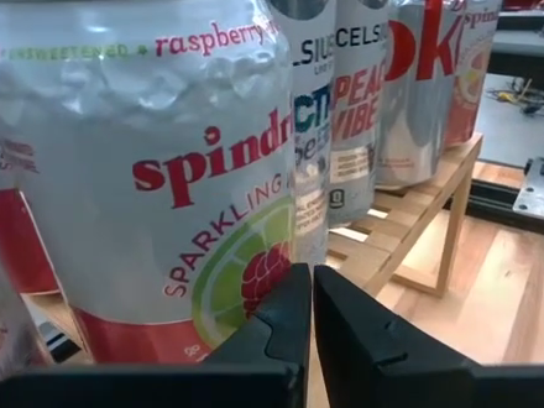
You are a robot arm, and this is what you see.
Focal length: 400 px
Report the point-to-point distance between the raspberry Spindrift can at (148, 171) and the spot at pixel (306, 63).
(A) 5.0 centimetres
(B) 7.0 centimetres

B

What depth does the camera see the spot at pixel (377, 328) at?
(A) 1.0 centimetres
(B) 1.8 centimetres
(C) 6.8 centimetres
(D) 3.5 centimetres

C

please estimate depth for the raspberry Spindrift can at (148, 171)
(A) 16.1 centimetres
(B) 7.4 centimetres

B

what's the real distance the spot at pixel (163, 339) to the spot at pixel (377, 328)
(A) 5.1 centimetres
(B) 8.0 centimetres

A

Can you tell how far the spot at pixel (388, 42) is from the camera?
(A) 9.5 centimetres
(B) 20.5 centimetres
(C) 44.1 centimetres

B

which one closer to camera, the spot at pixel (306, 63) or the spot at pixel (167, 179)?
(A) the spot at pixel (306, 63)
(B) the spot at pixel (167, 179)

B

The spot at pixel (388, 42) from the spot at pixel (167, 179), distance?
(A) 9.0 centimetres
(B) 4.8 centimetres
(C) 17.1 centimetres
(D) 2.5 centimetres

C

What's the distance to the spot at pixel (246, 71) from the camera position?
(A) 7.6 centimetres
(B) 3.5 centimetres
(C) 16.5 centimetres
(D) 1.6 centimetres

A

